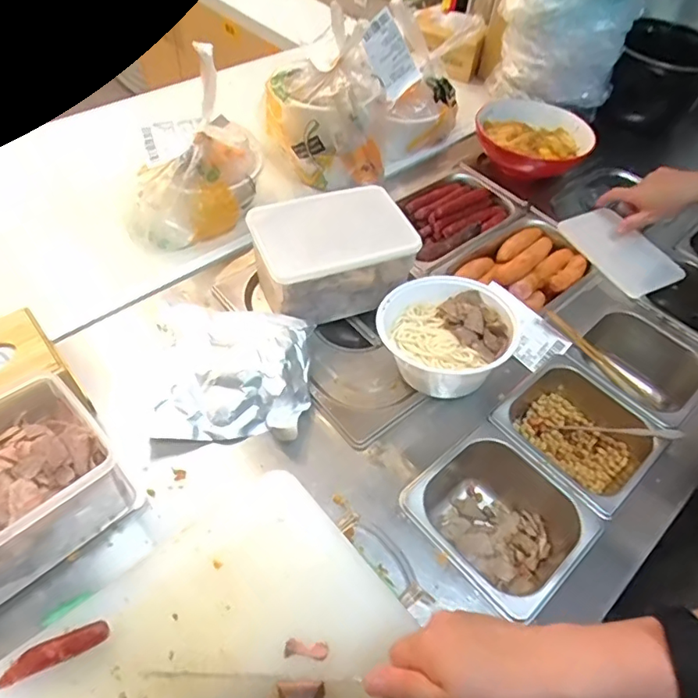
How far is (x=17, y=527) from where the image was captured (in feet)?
1.407

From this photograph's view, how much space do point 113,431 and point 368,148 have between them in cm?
54.8

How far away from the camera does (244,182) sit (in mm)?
770

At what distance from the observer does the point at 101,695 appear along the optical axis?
43.4 centimetres

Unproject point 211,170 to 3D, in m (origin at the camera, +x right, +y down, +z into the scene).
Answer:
(-0.192, -0.248, 0.743)

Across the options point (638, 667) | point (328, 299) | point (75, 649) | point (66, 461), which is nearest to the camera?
point (638, 667)

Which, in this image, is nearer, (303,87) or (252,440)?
(252,440)

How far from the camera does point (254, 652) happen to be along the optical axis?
0.462 meters

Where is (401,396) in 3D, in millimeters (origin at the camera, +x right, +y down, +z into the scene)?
(66, 59, 672)

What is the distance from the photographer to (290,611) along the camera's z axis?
0.481 m

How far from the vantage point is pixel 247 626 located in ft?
1.553

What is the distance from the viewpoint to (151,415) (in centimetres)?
60.5

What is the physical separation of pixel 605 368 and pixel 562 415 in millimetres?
92

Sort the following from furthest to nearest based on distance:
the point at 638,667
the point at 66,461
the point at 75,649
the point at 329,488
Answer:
the point at 329,488, the point at 66,461, the point at 75,649, the point at 638,667

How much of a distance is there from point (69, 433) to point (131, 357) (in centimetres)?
16.2

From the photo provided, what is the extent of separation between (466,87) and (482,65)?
101mm

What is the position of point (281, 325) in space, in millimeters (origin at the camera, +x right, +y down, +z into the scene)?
(-85, -30, 672)

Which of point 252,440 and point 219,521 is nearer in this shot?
point 219,521

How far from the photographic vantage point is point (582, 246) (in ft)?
2.846

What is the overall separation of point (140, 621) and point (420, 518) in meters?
0.286

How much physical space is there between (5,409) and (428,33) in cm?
108.9

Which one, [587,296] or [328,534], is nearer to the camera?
[328,534]

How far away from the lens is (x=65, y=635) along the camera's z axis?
440 millimetres
